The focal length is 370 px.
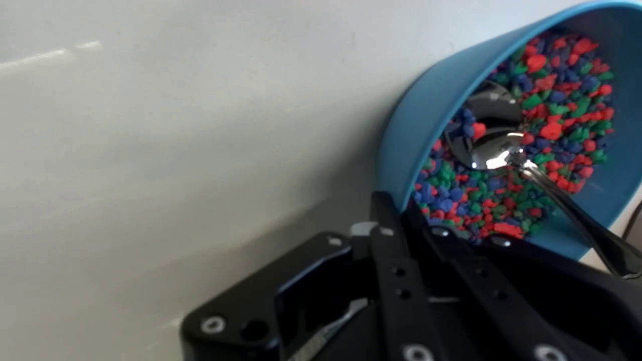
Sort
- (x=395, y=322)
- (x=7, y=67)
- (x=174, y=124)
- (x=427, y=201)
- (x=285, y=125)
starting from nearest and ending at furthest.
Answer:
(x=395, y=322)
(x=7, y=67)
(x=174, y=124)
(x=285, y=125)
(x=427, y=201)

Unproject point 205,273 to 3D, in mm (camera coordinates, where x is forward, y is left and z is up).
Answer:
(206, 66, -51)

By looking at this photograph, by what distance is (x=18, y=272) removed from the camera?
0.541 ft

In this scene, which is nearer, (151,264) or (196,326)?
(196,326)

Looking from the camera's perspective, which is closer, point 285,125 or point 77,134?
point 77,134

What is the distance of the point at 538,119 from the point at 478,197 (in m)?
0.055

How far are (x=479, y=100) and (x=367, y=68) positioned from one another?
2.30 inches

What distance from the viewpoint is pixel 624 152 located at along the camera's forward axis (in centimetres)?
21.7

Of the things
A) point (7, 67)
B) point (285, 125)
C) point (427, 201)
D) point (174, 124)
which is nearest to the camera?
point (7, 67)

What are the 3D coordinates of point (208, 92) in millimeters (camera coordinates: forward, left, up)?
(159, 50, 39)

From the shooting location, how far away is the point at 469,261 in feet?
0.336

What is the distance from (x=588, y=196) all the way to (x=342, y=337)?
22.0 centimetres

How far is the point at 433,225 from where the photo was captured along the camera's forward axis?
5.26 inches

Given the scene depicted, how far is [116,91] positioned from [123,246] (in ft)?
0.252

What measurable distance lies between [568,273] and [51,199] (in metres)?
0.191

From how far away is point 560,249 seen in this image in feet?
0.759

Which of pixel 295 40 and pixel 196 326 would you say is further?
pixel 295 40

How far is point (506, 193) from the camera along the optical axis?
0.232 meters

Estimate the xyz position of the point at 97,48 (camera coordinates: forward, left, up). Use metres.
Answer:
(0.136, 0.083, 0.049)

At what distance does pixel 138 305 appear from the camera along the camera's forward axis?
0.654 ft

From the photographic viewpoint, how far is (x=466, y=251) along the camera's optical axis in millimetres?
115

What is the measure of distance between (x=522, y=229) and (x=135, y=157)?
0.228m

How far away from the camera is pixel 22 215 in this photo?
0.506ft
